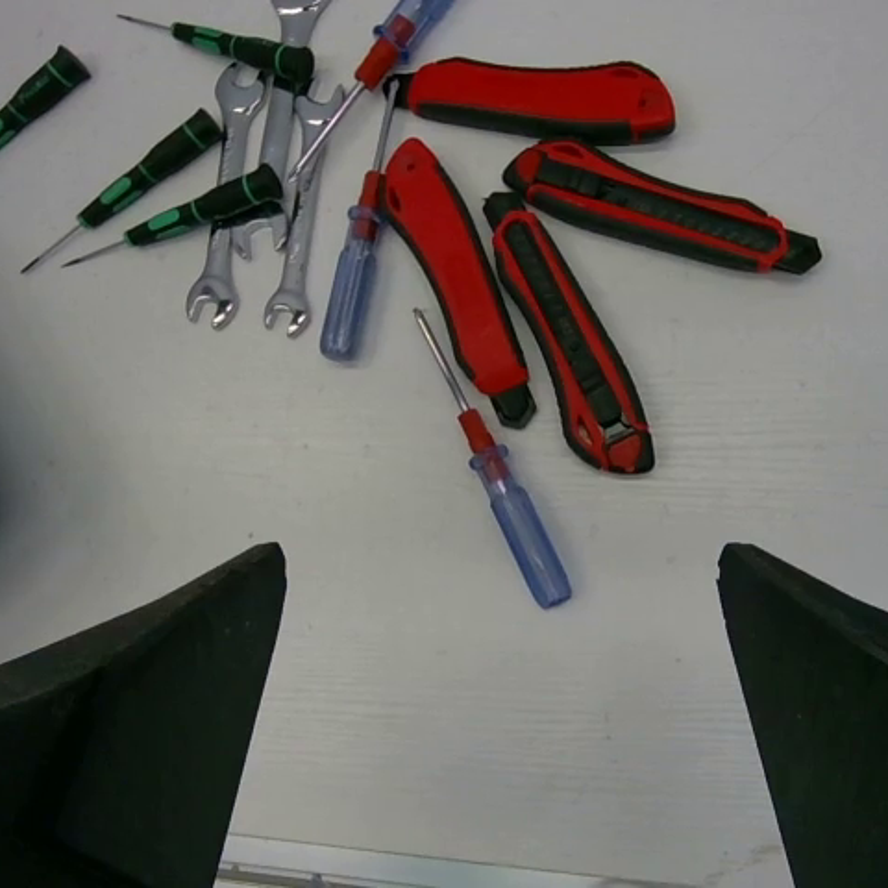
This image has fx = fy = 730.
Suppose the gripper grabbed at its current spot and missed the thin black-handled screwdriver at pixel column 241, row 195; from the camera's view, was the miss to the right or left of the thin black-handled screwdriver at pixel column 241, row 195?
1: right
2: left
1: right

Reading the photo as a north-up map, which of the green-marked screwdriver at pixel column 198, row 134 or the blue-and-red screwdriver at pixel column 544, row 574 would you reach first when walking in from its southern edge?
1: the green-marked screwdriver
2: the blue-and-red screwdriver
2: the blue-and-red screwdriver

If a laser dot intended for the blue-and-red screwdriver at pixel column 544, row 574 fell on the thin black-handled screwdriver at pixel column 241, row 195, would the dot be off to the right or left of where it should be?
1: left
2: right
1: left

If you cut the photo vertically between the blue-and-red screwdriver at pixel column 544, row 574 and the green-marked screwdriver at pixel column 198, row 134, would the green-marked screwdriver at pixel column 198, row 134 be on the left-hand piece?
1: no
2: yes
2: yes

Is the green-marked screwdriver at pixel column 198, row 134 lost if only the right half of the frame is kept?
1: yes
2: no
1: yes

